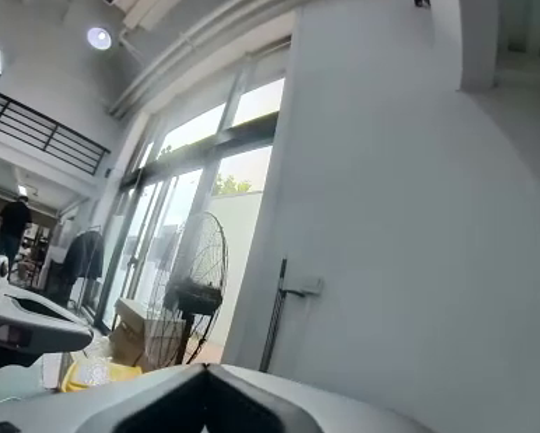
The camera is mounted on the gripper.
the point at (363,131) distance from lens:
4.0 ft
depth of the point at (286,93):
5.6 ft
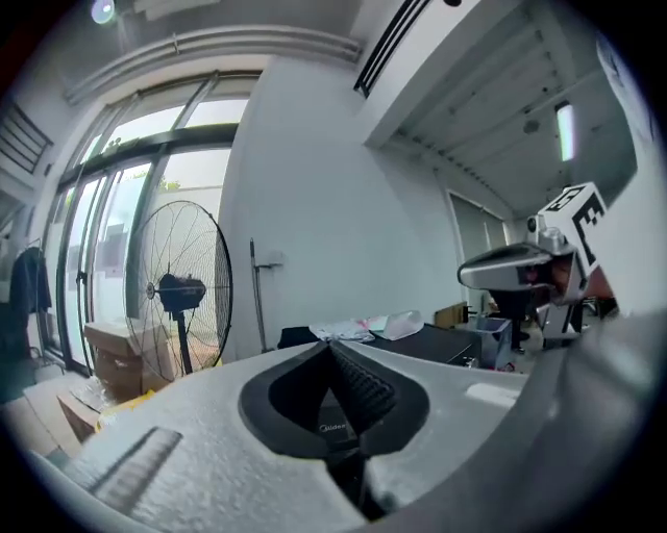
the point at (322,151) distance from lens:
3.9 ft
depth of the point at (233,204):
3.0 ft
